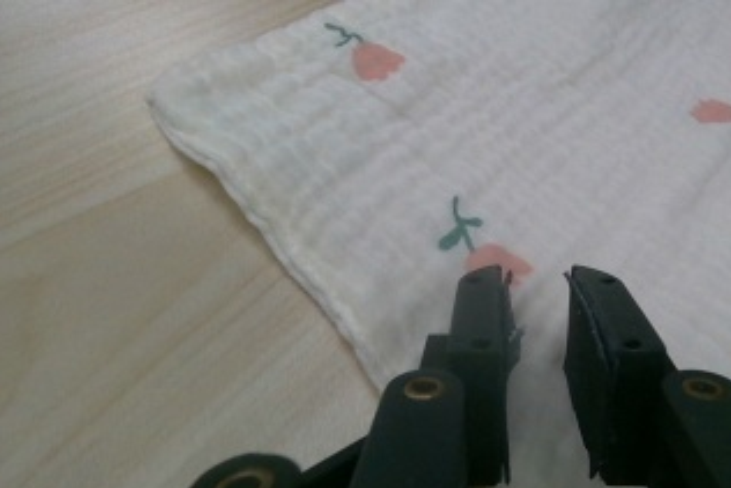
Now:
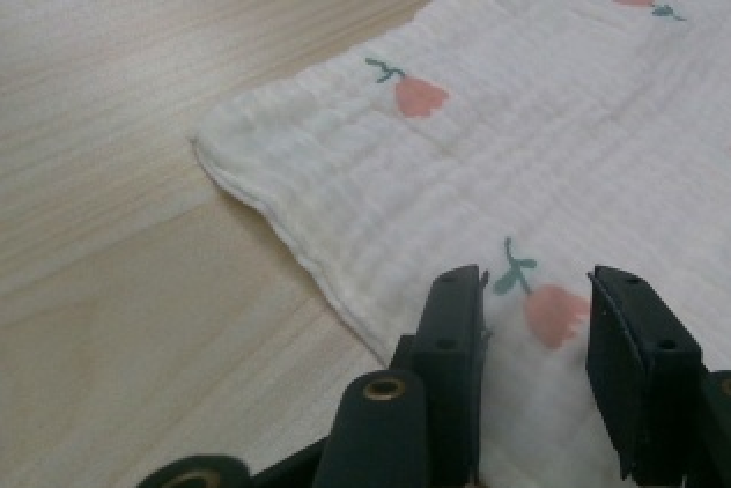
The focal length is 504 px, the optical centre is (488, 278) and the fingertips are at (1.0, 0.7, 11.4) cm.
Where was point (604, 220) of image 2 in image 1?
[553, 182]
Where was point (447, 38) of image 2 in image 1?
[408, 4]
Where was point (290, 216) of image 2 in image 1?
[240, 174]
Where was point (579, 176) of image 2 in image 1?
[532, 139]
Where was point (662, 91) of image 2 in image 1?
[622, 56]
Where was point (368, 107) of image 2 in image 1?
[326, 70]
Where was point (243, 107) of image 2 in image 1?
[199, 70]
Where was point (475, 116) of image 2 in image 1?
[431, 80]
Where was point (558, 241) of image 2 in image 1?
[506, 202]
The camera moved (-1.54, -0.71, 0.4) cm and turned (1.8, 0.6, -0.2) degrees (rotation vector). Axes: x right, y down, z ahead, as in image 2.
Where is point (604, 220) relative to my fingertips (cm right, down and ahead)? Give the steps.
Same point in image 1: (553, 182)
Lens distortion: small
Corrected for the turn = (553, 182) rotated by (-1.8, -0.6, 0.2) degrees = (548, 199)
Disparity in x = 548 - 604 = -56 px
Pixels from centre = 548 - 488 = 60 px
Depth = (focal length * move right - pixels from centre * move ahead) / disparity = (504 * (-1.54) - 60 * 0.4) / (-56) = (-776.16 - 24) / (-56) = -800.16 / (-56) = 14.3 cm
Right of the camera = (x - centre x) * depth / focal length = (604 - 488) * 14.3 / 504 = 3.3 cm
Down from the camera = (y - centre y) * depth / focal length = (220 - 278) * 14.3 / 504 = -1.6 cm
Offset = (right, down, depth) - fingertips = (3.3, -1.6, 14.3) - (1.0, 0.7, 11.4) = (2.3, -2.3, 2.9) cm
Would the fingertips close on that exact spot? no
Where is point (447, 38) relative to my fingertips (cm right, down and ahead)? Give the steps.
Same point in image 1: (408, 4)
Lens distortion: small
Corrected for the turn = (408, 4) rotated by (-1.8, -0.6, 0.2) degrees = (405, 23)
Disparity in x = 405 - 447 = -42 px
Pixels from centre = 405 - 488 = -83 px
Depth = (focal length * move right - pixels from centre * move ahead) / disparity = (504 * (-1.54) - (-83) * 0.4) / (-42) = (-776.16 - (-33.2)) / (-42) = -742.96 / (-42) = 17.7 cm
Right of the camera = (x - centre x) * depth / focal length = (447 - 488) * 17.7 / 504 = -1.4 cm
Down from the camera = (y - centre y) * depth / focal length = (38 - 278) * 17.7 / 504 = -8.4 cm
Offset = (right, down, depth) - fingertips = (-1.4, -8.4, 17.7) - (1.0, 0.7, 11.4) = (-2.4, -9.1, 6.3) cm
Would the fingertips close on that exact spot? no
